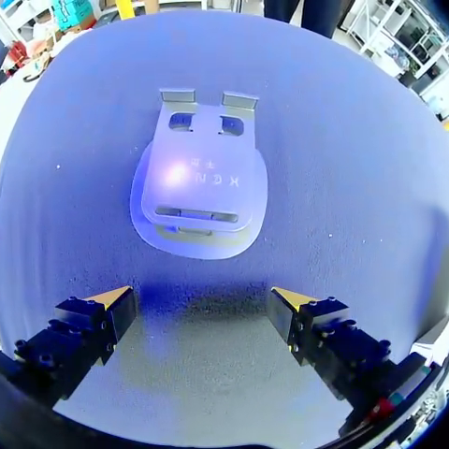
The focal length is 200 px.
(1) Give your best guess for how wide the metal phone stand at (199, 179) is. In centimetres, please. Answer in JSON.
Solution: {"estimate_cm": 8}
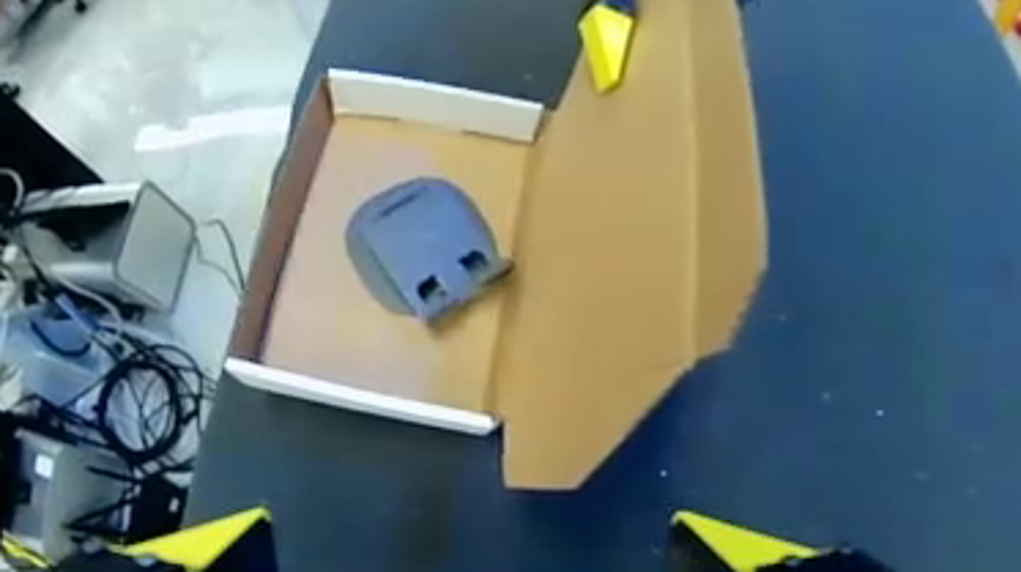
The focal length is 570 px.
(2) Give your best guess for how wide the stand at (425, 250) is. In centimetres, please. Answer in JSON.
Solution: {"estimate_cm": 8}
